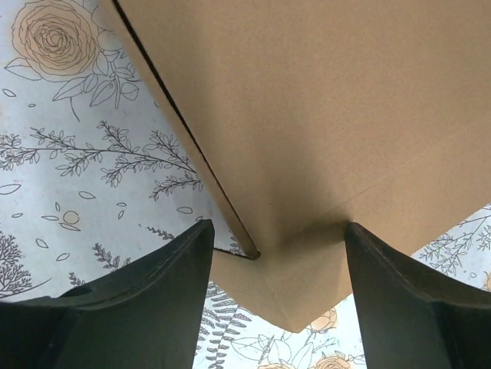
What is the distance between the camera and the box located at (x=358, y=100)? Answer in a sentence.
Answer: It's roughly 139 mm from the lens.
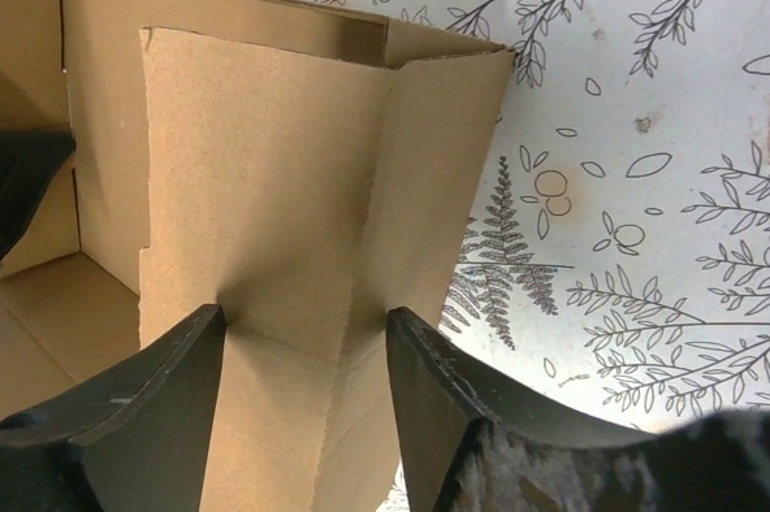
What is the distance between the camera and the box located at (x=271, y=153)? Answer in a sentence.
Answer: It's roughly 128 mm from the lens.
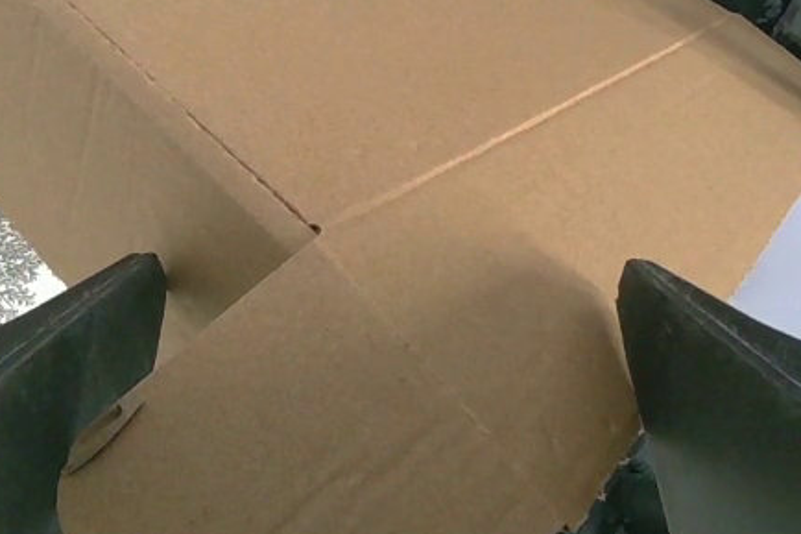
What is the distance between the camera and the box located at (x=323, y=32)? Answer in a sentence.
Answer: It's roughly 180 mm from the lens.
